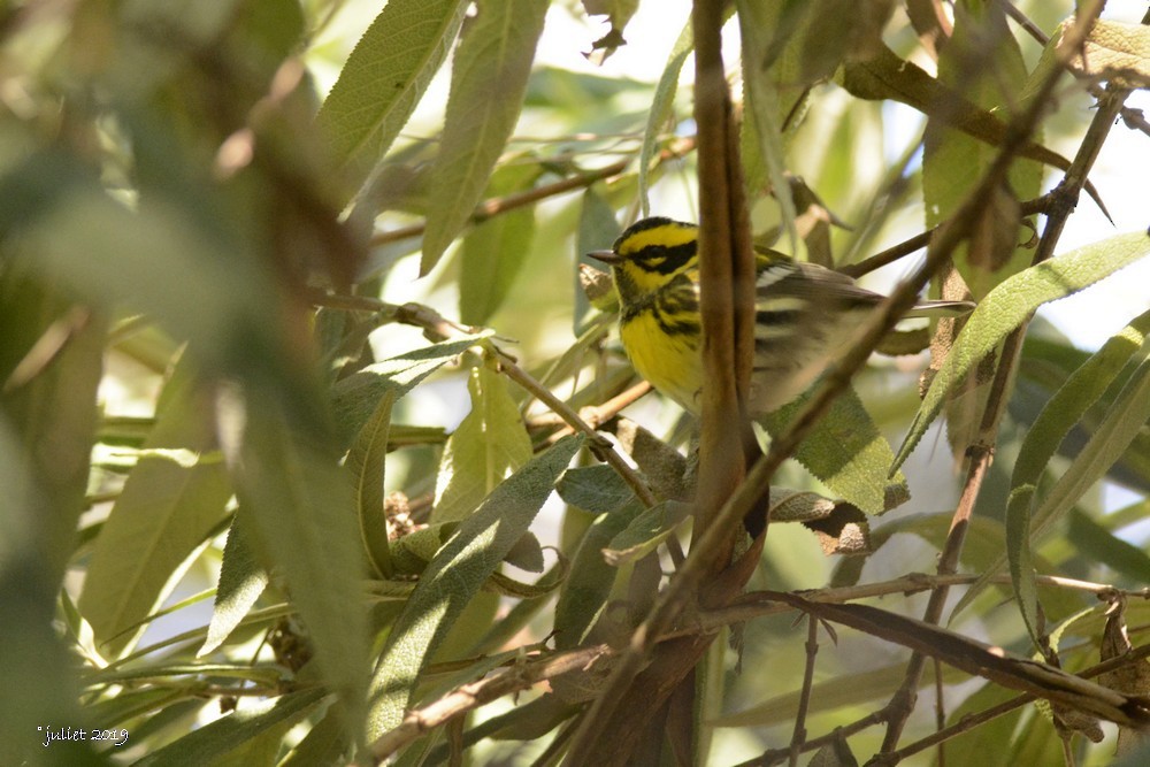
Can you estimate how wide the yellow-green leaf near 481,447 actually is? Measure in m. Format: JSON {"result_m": 0.02}
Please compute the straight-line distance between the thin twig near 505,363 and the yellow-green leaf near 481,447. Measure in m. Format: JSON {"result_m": 0.04}
